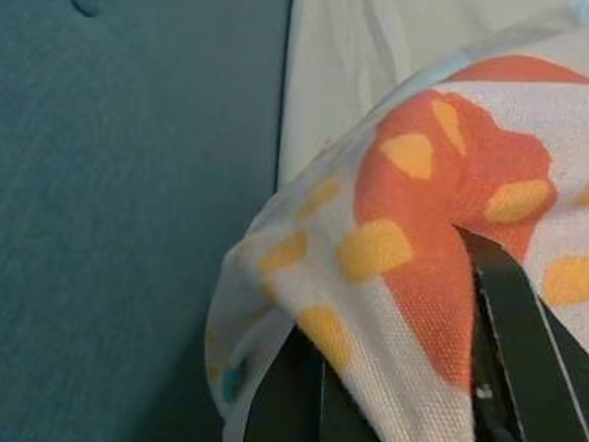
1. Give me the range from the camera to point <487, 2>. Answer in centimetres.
68
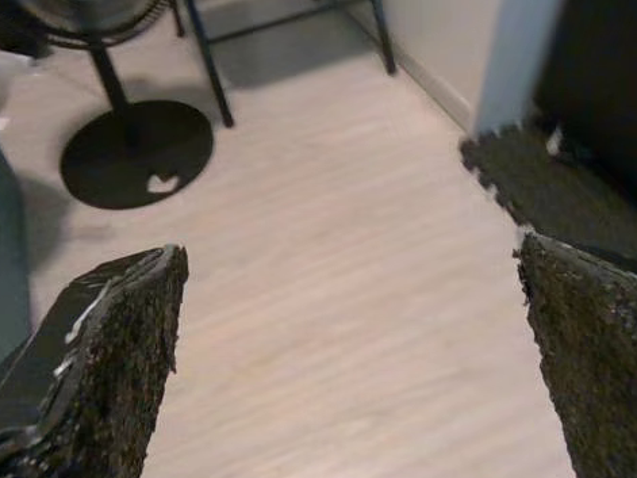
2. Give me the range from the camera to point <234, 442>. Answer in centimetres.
80
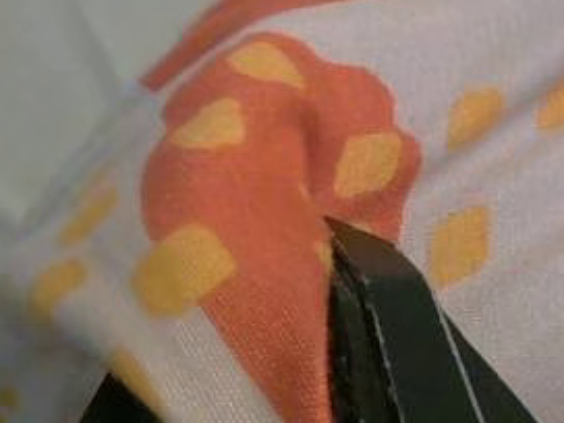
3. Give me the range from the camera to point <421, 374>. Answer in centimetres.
7
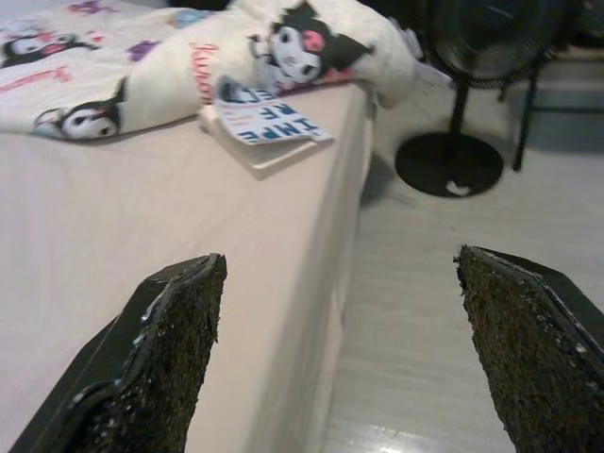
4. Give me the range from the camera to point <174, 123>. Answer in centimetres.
69
